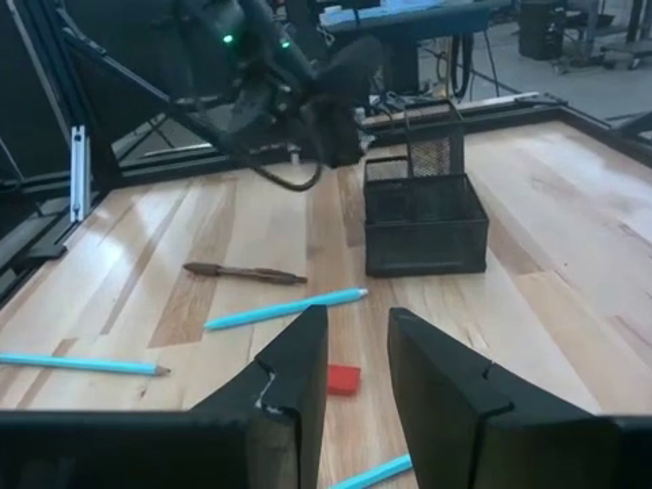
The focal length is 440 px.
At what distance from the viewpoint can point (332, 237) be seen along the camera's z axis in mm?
480

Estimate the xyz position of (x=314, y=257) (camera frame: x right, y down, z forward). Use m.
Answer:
(-0.012, 0.013, 0.449)

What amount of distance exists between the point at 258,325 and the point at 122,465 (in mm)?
339

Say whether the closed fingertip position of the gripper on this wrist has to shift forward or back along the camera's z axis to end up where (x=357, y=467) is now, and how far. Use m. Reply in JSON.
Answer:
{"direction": "forward", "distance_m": 0.140}

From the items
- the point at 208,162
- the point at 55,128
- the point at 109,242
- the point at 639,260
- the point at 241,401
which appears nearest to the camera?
the point at 241,401

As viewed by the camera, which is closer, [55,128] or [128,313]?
[128,313]

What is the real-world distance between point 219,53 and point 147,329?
9.37 inches

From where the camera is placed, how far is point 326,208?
1.776 feet

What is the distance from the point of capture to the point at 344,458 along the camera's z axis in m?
0.255

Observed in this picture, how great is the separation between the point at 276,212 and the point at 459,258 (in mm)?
248

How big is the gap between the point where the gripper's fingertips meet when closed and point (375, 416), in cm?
19.1

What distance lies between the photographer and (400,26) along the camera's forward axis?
1070 millimetres

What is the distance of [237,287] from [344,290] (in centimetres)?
10.6

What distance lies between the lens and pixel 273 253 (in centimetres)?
46.8

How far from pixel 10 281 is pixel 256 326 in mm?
319

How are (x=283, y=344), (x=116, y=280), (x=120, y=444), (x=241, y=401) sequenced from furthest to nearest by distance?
(x=116, y=280)
(x=283, y=344)
(x=241, y=401)
(x=120, y=444)

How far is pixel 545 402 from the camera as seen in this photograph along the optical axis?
0.062 meters

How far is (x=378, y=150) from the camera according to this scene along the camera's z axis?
693mm

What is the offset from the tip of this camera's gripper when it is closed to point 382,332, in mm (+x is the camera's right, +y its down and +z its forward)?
(35, 48, 233)

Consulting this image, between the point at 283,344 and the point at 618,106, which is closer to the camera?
the point at 283,344

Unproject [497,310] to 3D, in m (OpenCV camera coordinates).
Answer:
(0.133, 0.051, 0.344)

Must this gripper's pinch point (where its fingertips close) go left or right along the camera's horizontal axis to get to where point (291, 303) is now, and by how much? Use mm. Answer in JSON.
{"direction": "left", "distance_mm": 39}

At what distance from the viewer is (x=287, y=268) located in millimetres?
438

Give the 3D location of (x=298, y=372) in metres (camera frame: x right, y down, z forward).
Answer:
(-0.004, 0.020, 0.070)

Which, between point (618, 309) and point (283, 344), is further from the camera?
point (618, 309)

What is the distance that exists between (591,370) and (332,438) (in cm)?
17.2

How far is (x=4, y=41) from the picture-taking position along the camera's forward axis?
2.667 meters
